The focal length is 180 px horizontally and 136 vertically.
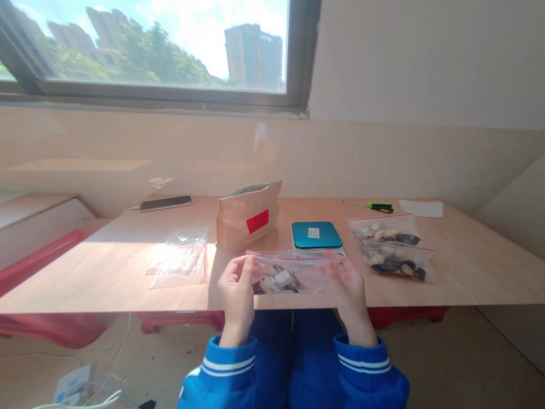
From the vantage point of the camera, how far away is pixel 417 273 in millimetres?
379

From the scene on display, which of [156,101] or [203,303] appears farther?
[156,101]

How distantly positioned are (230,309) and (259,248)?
0.240 metres

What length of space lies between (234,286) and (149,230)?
1.377 ft

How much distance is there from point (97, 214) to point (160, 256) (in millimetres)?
546

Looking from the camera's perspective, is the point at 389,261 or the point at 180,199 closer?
the point at 389,261

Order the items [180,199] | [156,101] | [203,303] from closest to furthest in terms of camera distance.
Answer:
[203,303], [156,101], [180,199]

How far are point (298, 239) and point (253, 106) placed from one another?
1.742 feet

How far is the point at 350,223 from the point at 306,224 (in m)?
0.134

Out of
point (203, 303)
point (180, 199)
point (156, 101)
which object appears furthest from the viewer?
point (180, 199)

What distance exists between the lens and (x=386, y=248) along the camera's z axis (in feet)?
1.387

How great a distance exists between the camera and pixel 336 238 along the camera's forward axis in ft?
1.566

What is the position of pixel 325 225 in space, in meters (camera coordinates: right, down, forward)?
(0.162, 0.084, 0.534)

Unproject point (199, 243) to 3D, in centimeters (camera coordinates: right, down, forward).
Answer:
(-18.8, 13.7, 49.9)

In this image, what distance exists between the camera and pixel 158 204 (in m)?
0.698

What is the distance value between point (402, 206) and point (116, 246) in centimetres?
95.1

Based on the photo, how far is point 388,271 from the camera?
390mm

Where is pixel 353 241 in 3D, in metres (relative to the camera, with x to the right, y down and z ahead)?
(0.229, 0.141, 0.489)

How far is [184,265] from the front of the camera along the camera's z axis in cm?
44.0

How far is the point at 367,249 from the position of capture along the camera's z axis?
0.437m

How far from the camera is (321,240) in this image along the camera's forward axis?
18.62 inches

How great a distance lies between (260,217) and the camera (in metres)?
0.439
